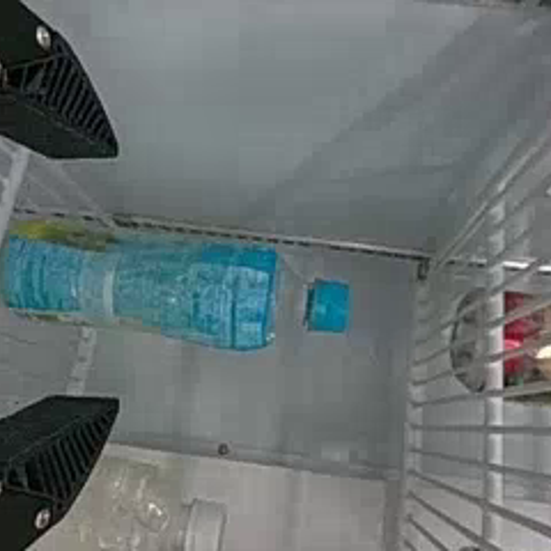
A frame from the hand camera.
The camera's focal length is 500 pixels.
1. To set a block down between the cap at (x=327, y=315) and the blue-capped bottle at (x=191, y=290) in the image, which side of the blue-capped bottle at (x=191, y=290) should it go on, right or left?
right
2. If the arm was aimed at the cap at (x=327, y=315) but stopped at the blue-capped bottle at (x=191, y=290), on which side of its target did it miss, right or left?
left
